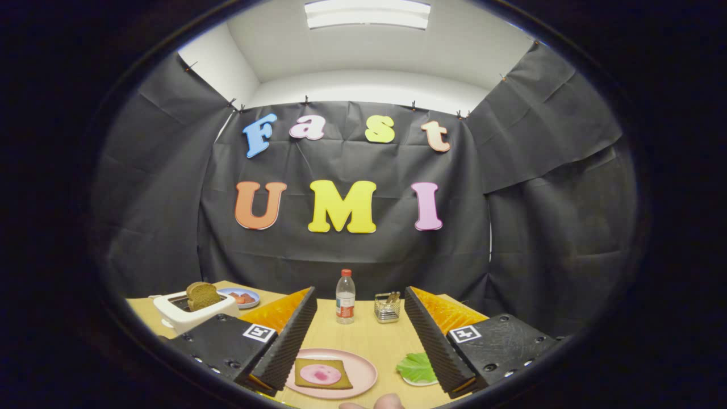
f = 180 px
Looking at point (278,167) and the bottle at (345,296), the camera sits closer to the bottle at (345,296).
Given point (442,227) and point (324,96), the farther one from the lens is point (324,96).
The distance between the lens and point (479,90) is 129.0 centimetres.
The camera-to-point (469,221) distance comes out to 97.6 centimetres.
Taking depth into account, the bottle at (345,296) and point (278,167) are 87.9 centimetres apart.
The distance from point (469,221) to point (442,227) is 18.3 centimetres.
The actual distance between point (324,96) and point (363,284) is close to 157.1 centimetres.
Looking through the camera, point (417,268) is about 94.1 centimetres away.
